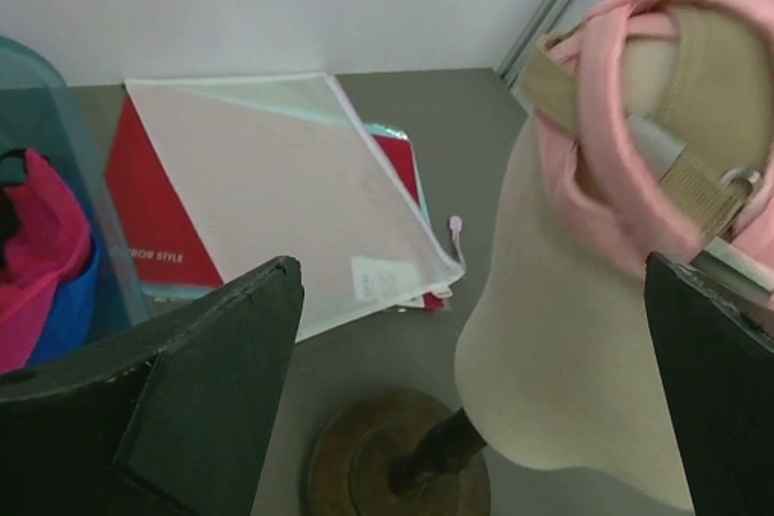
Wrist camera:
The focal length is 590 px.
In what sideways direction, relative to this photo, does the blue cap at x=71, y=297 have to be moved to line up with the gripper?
right
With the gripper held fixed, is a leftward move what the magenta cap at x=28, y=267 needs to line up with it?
no
